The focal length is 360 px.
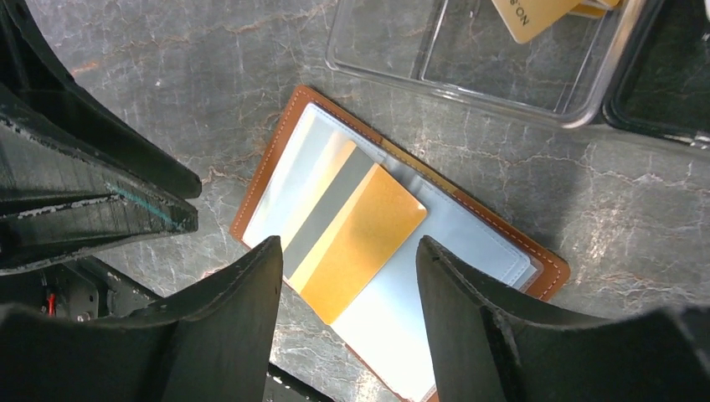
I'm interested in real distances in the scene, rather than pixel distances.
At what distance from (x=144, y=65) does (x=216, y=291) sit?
0.245 meters

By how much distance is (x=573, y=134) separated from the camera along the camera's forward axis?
0.473 feet

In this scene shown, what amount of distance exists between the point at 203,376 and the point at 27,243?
0.430ft

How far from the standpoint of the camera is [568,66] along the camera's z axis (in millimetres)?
142

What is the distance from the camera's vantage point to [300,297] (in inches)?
8.55

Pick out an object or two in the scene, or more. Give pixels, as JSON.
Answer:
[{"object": "yellowish card", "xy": [536, 12]}, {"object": "clear compartment stand", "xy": [469, 59]}]

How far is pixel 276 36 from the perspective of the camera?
0.206 metres

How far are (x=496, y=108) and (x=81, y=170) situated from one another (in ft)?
0.568

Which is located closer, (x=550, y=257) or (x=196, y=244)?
(x=550, y=257)

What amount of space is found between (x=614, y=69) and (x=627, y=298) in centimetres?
8.9

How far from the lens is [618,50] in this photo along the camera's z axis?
0.135 metres

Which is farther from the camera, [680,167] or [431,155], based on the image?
[431,155]

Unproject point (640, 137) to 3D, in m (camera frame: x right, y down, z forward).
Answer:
(0.107, -0.024, 0.134)

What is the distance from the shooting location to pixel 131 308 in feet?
0.991

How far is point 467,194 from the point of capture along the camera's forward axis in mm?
165

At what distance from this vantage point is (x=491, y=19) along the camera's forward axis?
154 millimetres

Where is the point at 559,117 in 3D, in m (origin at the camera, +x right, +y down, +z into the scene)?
(0.084, -0.034, 0.145)

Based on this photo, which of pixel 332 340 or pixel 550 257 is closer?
pixel 550 257
